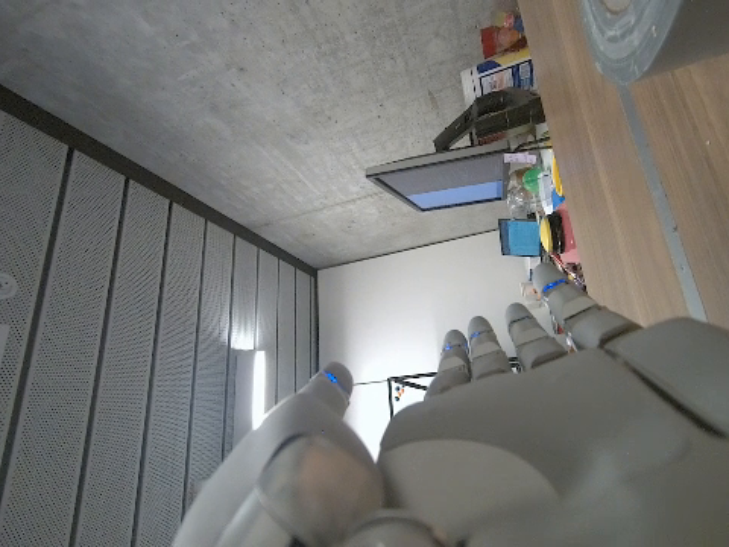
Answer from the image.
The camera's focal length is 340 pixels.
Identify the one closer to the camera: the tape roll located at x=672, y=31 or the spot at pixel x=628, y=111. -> tape roll located at x=672, y=31
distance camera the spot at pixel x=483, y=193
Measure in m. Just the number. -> 1.2
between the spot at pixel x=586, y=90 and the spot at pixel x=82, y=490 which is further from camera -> spot at pixel x=82, y=490
